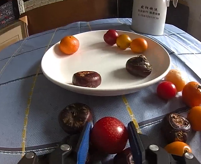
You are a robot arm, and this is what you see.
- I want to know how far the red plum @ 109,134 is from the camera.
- 9.8 cm
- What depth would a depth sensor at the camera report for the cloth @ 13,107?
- 17.3 cm
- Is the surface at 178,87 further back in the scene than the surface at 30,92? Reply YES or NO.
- NO
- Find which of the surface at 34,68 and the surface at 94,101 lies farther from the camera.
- the surface at 34,68
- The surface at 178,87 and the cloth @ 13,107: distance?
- 29.1 cm
